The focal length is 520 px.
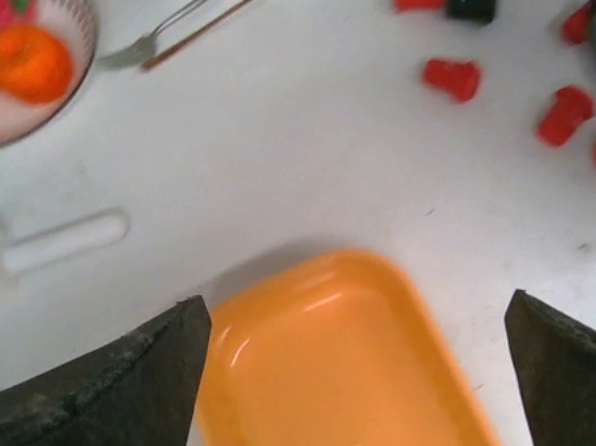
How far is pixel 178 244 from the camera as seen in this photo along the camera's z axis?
17.30 inches

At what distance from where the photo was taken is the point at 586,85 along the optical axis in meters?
0.437

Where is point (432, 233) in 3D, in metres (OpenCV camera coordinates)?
(0.108, 0.009, 0.413)

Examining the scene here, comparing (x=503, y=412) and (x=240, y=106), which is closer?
(x=503, y=412)

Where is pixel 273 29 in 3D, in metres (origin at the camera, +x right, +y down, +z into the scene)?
(-0.023, -0.185, 0.499)

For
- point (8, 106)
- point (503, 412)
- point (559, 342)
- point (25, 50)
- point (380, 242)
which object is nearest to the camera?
point (559, 342)

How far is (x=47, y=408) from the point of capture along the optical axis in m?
0.074

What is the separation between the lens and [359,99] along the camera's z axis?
0.461 metres

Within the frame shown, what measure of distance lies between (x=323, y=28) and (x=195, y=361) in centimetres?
42.3

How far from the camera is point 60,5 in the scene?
0.517 m

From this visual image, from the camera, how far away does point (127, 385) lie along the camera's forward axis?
0.094 meters

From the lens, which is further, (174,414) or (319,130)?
(319,130)

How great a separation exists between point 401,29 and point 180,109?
21.8 cm

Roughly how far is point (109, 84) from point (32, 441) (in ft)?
1.594

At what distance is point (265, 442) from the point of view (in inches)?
14.78

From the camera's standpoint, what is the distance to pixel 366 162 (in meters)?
0.441

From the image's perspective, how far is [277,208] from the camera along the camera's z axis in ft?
1.436

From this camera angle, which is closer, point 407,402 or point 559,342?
point 559,342

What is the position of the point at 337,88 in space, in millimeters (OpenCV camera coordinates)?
(36, -122, 468)

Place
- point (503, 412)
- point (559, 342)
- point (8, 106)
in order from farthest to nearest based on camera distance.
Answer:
1. point (8, 106)
2. point (503, 412)
3. point (559, 342)

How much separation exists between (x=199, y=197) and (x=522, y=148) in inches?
10.90

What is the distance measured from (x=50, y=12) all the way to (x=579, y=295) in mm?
545

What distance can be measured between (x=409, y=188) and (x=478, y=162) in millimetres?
62
